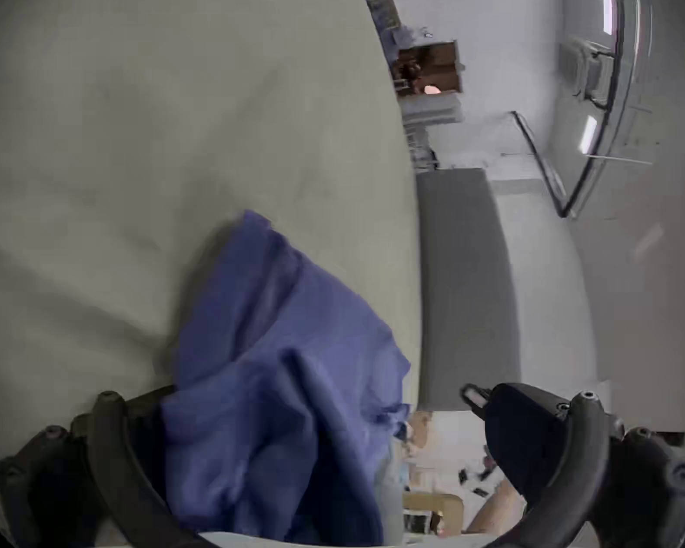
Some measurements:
the point at [476, 224] distance to camera (centimetres): 124.9
estimated depth of the point at [305, 230] (centimetres): 24.4
the point at [555, 337] camera distance (centimetres): 487.3
viewer distance to the point at [500, 336] (centimetres): 98.4
